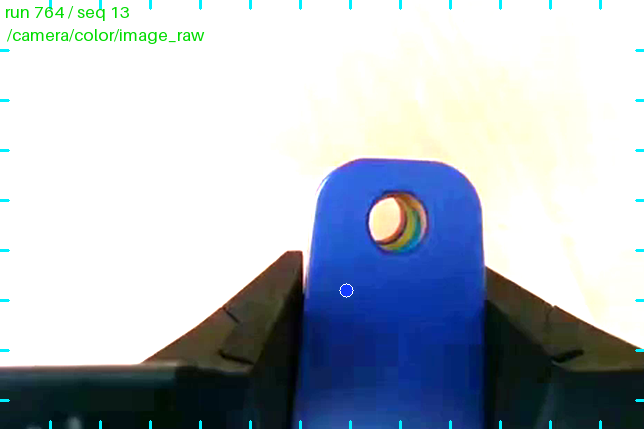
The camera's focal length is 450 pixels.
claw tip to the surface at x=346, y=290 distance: 3 cm
